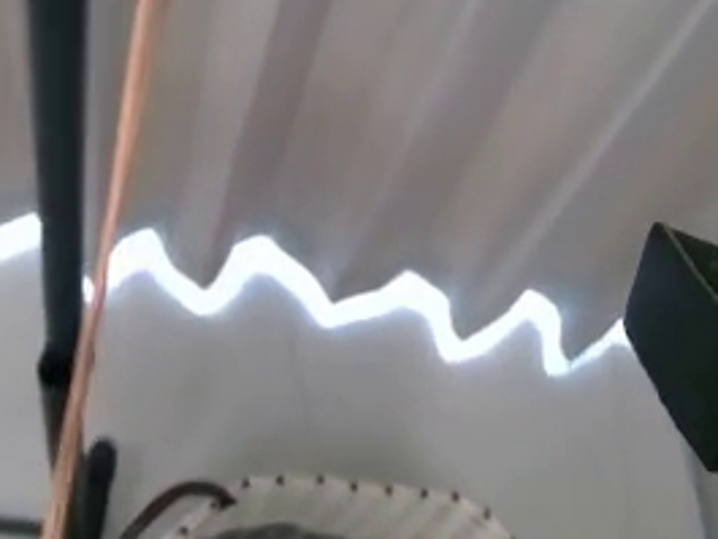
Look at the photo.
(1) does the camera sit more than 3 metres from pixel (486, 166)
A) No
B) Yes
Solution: A
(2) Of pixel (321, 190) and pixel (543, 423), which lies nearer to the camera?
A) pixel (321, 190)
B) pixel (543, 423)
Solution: A
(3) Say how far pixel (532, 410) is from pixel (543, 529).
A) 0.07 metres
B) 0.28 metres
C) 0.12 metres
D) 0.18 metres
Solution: D
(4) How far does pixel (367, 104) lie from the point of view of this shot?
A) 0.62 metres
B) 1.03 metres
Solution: B
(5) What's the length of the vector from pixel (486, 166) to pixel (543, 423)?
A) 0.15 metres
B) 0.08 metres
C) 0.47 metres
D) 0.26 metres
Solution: C
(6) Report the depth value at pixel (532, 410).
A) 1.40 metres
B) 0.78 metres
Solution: A
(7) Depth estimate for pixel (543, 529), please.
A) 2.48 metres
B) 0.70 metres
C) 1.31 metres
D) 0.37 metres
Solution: C
